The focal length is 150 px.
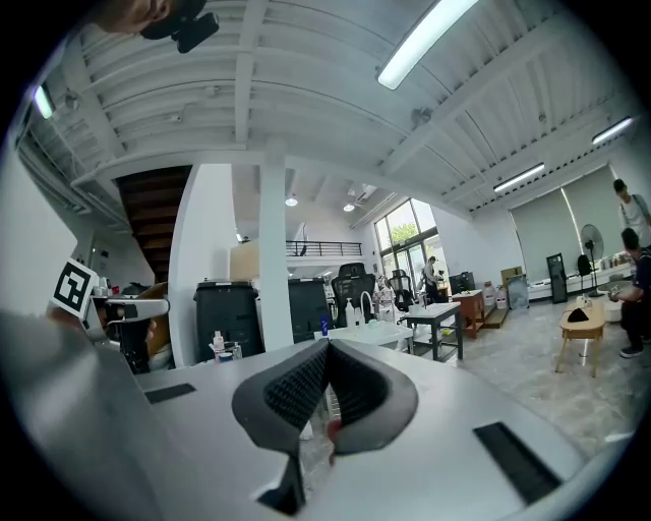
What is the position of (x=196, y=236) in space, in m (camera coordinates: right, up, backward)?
(-1.511, 0.295, -1.421)

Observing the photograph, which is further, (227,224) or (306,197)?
(306,197)

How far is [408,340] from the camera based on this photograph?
100.1 cm

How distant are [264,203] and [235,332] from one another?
1171 mm

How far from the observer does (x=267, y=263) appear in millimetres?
1133

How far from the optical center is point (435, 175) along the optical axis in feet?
7.405

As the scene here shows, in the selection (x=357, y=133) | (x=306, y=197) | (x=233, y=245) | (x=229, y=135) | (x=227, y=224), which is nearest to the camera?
(x=229, y=135)

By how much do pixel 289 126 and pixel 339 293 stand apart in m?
1.989

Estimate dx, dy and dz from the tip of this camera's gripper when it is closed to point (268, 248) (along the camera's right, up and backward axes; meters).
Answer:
(-0.477, 0.161, -1.051)

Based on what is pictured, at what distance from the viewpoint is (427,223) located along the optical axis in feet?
17.839

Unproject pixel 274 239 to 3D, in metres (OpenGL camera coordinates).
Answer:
(-0.448, 0.185, -1.195)

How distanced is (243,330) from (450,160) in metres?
3.636

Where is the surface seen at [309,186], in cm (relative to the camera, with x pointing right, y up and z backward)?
(-95.6, 365.1, -693.3)

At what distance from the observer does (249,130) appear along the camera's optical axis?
1.281 meters

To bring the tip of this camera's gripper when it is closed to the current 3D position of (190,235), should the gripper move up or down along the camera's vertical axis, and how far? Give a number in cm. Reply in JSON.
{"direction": "up", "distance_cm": 33.3}

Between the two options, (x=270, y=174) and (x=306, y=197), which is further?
(x=306, y=197)

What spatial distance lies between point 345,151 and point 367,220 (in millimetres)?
6658

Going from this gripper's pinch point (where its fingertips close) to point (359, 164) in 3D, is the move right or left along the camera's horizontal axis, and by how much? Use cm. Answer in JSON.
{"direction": "right", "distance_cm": 42.5}

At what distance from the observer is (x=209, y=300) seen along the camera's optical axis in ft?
3.713

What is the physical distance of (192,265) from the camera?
1.314 metres

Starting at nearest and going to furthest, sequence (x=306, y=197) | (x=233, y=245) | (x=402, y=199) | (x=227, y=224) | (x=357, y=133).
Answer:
1. (x=357, y=133)
2. (x=227, y=224)
3. (x=233, y=245)
4. (x=402, y=199)
5. (x=306, y=197)

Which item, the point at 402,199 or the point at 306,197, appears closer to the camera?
the point at 402,199

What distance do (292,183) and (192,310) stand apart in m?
6.704

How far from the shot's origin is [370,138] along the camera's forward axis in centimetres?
161.0

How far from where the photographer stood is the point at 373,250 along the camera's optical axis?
7.906 metres

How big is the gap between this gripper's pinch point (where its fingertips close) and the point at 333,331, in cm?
139.1

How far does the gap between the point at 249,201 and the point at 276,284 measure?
24.407 feet
